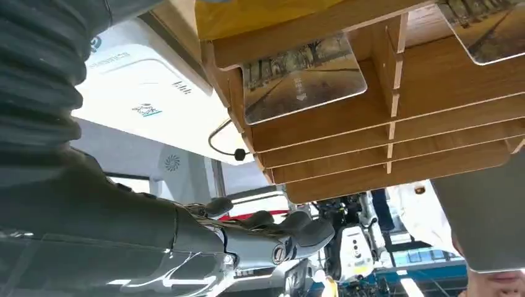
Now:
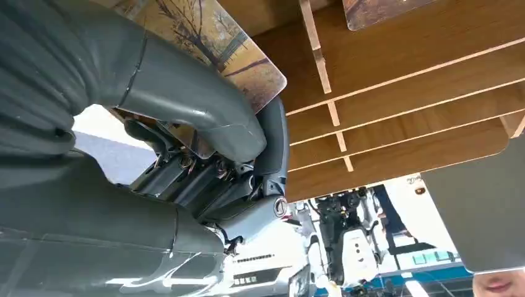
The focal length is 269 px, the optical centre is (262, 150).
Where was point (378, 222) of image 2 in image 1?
[376, 219]
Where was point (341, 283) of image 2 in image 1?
[338, 278]
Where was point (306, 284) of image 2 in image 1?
[302, 278]
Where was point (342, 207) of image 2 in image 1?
[341, 204]
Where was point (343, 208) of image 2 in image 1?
[342, 205]
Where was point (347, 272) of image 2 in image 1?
[344, 267]
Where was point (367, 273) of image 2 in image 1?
[364, 269]
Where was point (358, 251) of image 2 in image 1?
[355, 247]
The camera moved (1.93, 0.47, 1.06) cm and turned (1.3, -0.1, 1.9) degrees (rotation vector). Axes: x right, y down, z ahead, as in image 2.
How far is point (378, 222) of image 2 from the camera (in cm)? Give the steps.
In image 1: (376, 219)
Lens distortion: small
Without the rotation = (376, 219) rotated by (-1.3, 0.1, -1.9) degrees = (380, 222)
Disparity in x = 380 − 378 = 2 px, too small to triangulate
Estimated depth ≈ 217.3 cm
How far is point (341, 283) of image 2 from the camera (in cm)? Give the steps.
In image 1: (338, 278)
Lens distortion: small
Without the rotation = (338, 278) rotated by (-1.3, 0.1, -1.9) degrees = (344, 283)
Disparity in x = 344 − 341 = 3 px, too small to triangulate
Estimated depth ≈ 191.2 cm
